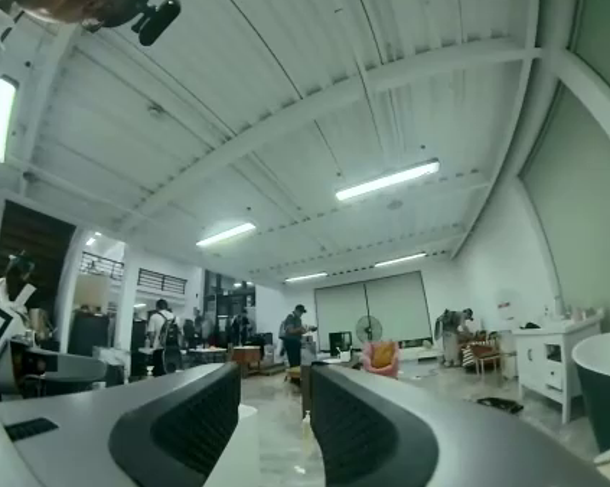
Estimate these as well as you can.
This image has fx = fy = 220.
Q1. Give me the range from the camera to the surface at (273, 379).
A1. about 457.6 cm

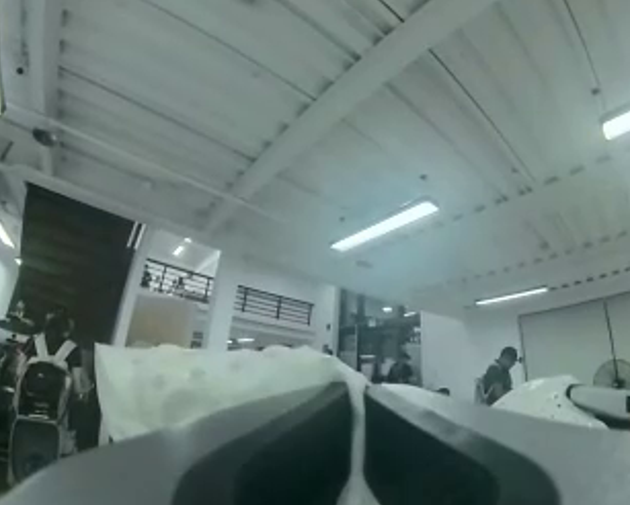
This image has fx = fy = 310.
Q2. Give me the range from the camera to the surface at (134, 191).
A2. about 295.3 cm

